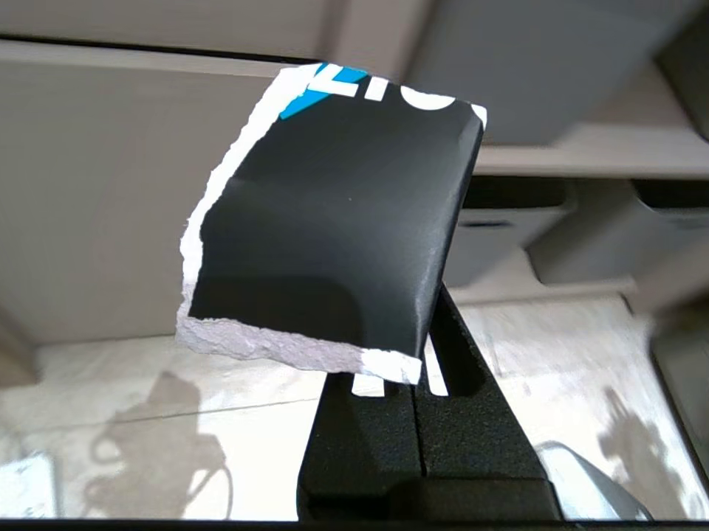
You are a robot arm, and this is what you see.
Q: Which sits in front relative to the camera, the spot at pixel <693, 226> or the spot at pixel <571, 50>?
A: The spot at pixel <571, 50> is closest.
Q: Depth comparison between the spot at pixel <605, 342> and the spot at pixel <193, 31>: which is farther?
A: The spot at pixel <605, 342>.
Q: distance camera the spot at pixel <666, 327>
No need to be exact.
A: Roughly 103 cm from the viewpoint.
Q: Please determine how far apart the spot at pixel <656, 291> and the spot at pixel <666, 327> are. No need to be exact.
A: Roughly 9 cm in a straight line.
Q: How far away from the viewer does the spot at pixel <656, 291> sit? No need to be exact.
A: The camera is 101 cm from the spot at pixel <656, 291>.
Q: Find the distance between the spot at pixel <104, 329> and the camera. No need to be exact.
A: Close to 68 cm.
